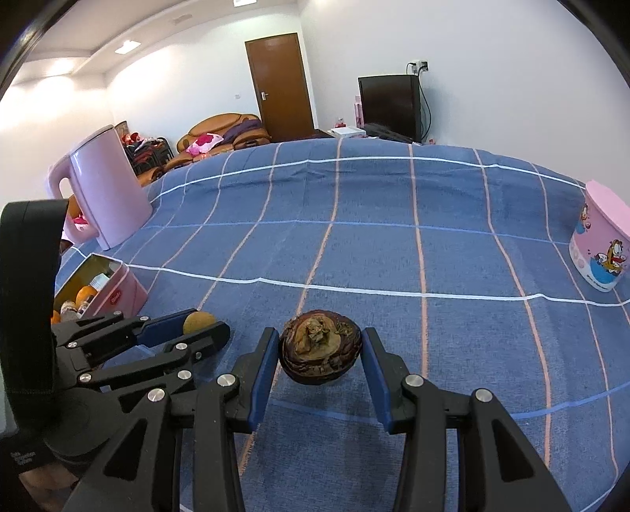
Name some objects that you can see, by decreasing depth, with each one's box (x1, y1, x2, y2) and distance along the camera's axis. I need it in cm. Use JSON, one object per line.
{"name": "brown wooden door", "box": [245, 33, 314, 142], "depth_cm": 296.8}
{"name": "brown leather sofa", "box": [164, 113, 271, 172], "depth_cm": 295.7}
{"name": "white box", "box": [328, 127, 367, 139], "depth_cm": 181.1}
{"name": "black television", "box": [358, 74, 422, 142], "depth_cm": 127.7}

